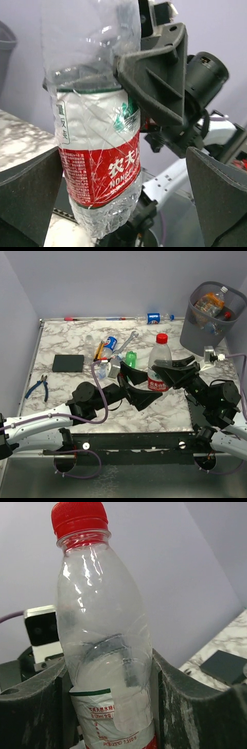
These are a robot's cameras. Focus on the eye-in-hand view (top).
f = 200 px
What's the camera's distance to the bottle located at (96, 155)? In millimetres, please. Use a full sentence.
The bottle located at (96, 155) is at a depth of 112 millimetres.
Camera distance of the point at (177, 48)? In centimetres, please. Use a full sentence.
The point at (177, 48) appears at a camera distance of 18.0 centimetres.
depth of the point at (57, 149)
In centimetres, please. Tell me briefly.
The depth of the point at (57, 149) is 14.0 centimetres.
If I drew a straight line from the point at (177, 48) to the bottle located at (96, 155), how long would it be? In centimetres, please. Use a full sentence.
The vector from the point at (177, 48) to the bottle located at (96, 155) has a length of 12.6 centimetres.
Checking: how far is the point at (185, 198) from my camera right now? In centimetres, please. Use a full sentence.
The z-distance from the camera to the point at (185, 198) is 75.6 centimetres.
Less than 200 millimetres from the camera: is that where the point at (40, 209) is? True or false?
True
